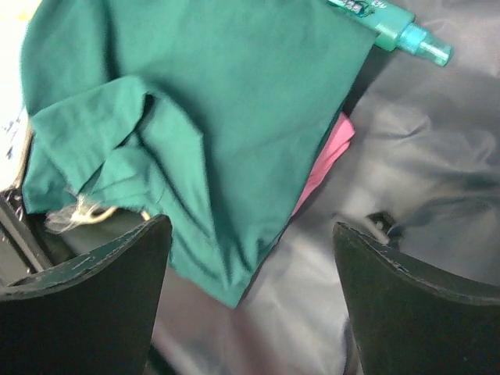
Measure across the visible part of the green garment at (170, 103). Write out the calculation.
Physical size: about 24.1 cm
Edges: (26, 36), (310, 169)
Apparent size = sqrt((310 - 26)^2 + (169 - 36)^2) = 314 px
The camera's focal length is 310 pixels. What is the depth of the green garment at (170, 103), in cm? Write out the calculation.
Distance = focal length * physical size / apparent size = 310 * 24.1 / 314 = 23.8 cm
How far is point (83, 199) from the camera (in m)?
0.310
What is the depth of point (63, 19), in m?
0.234
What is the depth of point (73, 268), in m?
0.091
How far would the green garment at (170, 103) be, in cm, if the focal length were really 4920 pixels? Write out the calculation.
Distance = focal length * physical size / apparent size = 4920 * 24.1 / 314 = 377.6 cm
